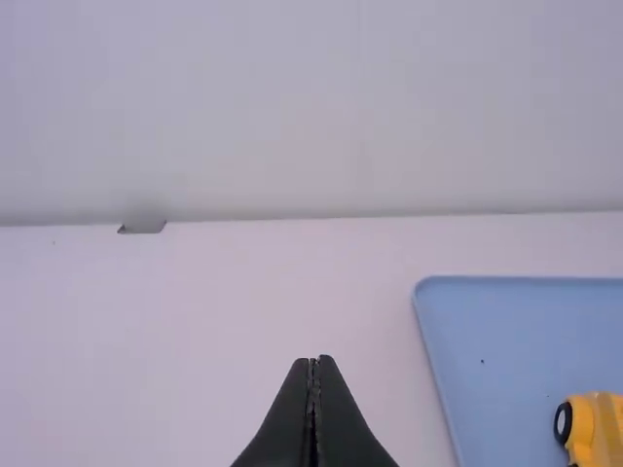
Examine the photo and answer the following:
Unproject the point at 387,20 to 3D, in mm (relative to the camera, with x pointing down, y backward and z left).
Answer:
(-271, -472, -94)

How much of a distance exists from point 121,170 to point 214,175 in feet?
0.452

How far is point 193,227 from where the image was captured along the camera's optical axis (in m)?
0.564

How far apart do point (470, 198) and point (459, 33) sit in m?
0.240

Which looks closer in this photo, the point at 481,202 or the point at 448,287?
the point at 448,287

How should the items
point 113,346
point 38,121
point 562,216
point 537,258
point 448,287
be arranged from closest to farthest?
point 113,346 < point 448,287 < point 537,258 < point 38,121 < point 562,216

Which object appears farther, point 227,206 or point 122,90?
point 227,206

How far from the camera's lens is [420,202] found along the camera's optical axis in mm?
603

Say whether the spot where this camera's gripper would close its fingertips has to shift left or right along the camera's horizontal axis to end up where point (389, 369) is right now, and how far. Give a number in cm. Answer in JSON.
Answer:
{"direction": "right", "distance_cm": 6.8}

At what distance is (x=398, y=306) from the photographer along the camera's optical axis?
407mm

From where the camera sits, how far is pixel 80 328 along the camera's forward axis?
1.267 feet

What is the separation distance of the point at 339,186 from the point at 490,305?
0.918 feet

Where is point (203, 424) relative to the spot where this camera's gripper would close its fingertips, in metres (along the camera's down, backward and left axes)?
(0.110, -0.200, 0.085)

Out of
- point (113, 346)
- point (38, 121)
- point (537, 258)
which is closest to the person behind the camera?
point (113, 346)

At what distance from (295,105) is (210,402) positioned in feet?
1.268

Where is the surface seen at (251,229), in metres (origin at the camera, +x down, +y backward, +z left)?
(-0.013, -0.556, 0.089)

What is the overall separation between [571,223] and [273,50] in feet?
1.615

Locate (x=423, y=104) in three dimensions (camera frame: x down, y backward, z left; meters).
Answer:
(-0.185, -0.528, -0.154)

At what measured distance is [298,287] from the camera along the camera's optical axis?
43.9 centimetres

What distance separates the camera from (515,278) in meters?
0.433

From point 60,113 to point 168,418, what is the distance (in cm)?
45.0

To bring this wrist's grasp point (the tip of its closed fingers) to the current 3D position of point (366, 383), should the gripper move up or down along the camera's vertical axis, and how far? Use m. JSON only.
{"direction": "down", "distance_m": 0.089}

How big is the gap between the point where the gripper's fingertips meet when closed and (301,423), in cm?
3.2

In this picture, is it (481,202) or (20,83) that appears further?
(481,202)

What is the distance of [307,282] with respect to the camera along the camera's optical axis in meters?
0.446

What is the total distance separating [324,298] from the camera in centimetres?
42.1

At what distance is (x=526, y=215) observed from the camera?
0.584 metres
